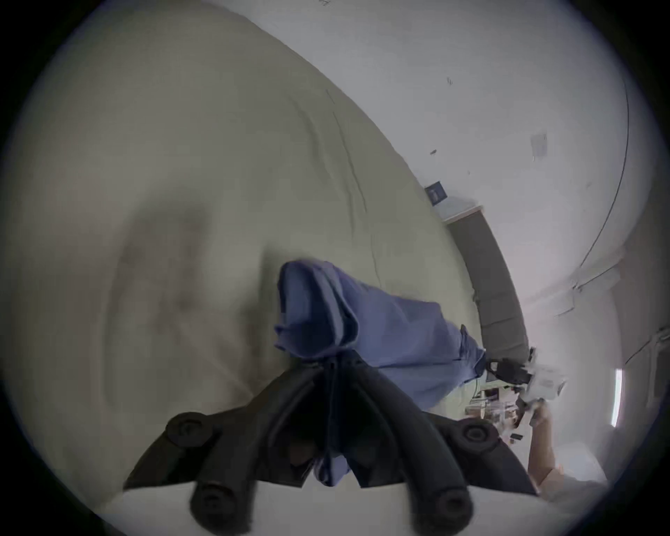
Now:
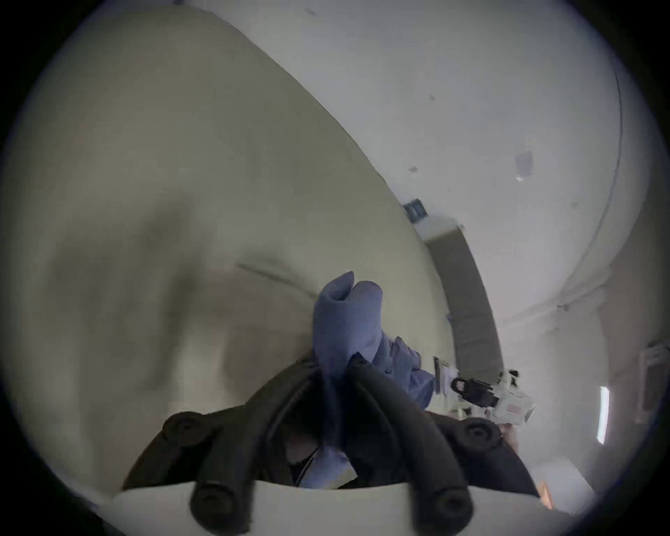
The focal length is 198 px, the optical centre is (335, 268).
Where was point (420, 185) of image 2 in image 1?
[440, 168]
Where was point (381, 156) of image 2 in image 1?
[401, 137]
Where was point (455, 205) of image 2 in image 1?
[473, 185]
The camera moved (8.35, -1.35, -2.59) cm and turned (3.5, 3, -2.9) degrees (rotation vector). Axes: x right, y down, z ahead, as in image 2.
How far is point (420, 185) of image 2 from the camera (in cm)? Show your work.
Same point in image 1: (440, 168)
Lens distortion: too large to triangulate
Estimated depth ~ 109.3 cm
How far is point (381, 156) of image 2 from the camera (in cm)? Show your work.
Same point in image 1: (401, 137)
Lens distortion: too large to triangulate
Estimated depth ~ 95.0 cm
